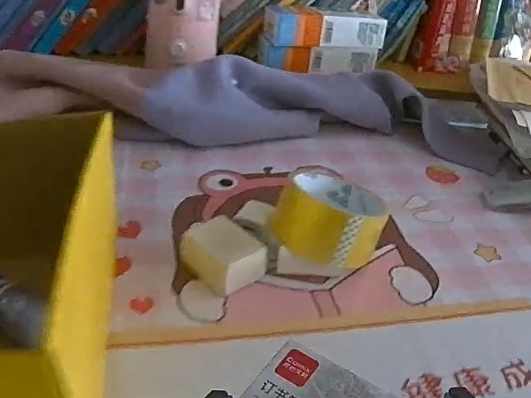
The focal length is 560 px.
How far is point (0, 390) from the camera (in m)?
0.182
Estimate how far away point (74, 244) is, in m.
0.235
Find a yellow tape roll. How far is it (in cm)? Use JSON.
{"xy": [326, 218], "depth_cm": 39.0}
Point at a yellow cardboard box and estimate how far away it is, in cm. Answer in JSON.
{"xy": [16, 198], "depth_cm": 34.7}
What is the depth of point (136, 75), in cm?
52.1
